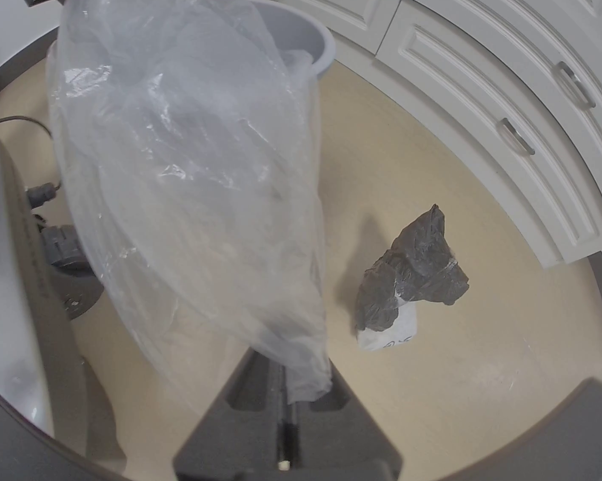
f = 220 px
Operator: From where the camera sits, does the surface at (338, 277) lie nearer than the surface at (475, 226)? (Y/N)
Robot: Y
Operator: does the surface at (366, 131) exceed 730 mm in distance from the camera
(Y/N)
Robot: N
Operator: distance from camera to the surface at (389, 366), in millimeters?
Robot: about 313 mm
